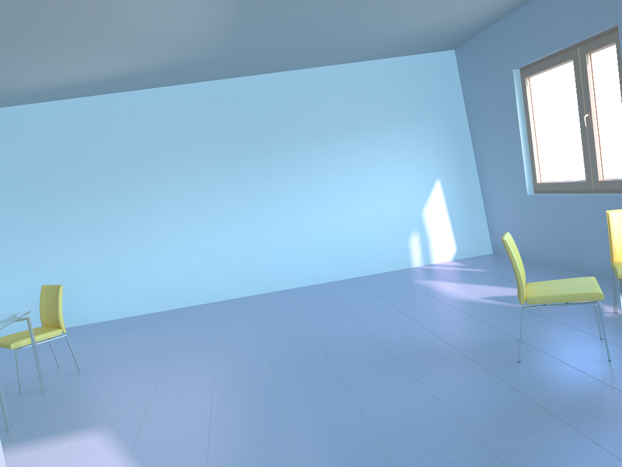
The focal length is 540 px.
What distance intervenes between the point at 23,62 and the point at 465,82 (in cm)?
468

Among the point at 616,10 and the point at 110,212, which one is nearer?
the point at 616,10

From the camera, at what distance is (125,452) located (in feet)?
8.86

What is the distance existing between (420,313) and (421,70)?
3.40 meters

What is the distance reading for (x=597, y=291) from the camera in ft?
9.38

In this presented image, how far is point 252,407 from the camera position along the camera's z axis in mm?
3017

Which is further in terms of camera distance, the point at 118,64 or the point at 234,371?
the point at 118,64

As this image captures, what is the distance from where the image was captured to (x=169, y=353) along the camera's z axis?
436 centimetres

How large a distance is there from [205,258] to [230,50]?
2338 mm

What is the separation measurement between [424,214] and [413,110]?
1.26 m

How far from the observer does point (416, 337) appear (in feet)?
12.4

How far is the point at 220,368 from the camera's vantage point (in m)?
3.77

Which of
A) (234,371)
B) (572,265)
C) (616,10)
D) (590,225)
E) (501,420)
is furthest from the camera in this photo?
(572,265)

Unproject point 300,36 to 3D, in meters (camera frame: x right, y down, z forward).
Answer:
(-0.09, -1.79, 4.91)

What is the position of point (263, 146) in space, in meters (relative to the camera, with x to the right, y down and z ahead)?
(-0.54, -1.00, 6.20)

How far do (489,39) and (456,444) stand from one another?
15.5 ft

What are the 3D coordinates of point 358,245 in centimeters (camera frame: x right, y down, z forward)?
(56, 14, 631)

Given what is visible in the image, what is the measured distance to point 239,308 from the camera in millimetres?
5646

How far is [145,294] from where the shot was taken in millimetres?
6111

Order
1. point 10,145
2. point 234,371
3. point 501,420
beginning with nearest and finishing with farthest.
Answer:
point 501,420, point 234,371, point 10,145

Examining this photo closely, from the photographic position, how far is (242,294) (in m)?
6.22

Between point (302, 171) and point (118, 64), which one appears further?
point (302, 171)

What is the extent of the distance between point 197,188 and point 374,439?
4.22 meters
